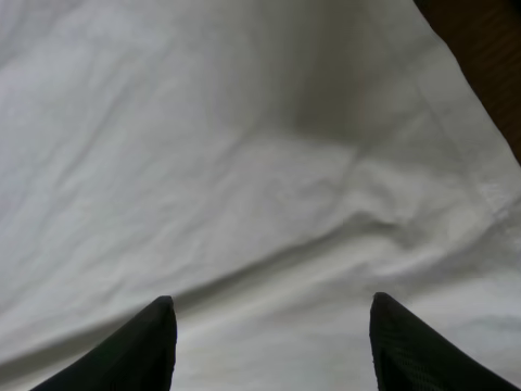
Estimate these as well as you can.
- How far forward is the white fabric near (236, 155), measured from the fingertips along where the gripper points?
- The approach depth from the fingertips to the white fabric near (236, 155) is about 11.7 centimeters.
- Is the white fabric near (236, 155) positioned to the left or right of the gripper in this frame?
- The white fabric near (236, 155) lies to the gripper's left.
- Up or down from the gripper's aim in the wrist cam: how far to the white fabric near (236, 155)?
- In the tool frame, the up-or-down offset from the tool line to the white fabric near (236, 155) is 0.8 centimeters up.
